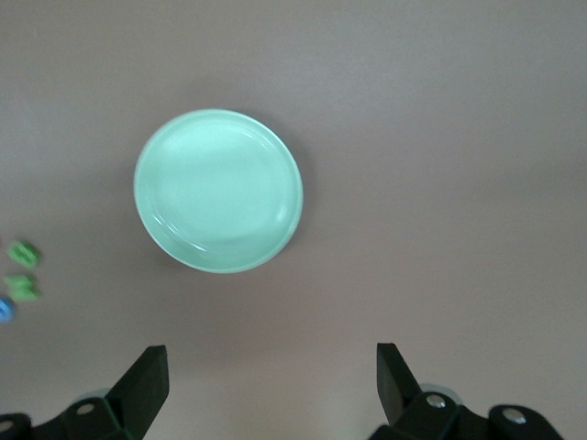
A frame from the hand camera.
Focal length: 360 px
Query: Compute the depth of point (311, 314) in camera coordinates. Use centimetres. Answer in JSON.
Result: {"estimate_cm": 50.2}
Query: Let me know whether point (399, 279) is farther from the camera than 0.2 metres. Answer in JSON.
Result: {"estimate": true}
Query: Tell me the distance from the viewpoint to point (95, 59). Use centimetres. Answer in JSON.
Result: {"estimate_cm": 40.1}
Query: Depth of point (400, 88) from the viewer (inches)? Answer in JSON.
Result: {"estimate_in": 16.7}
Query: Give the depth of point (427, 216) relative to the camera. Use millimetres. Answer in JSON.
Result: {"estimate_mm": 469}
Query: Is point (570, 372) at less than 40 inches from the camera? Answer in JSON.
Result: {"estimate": true}
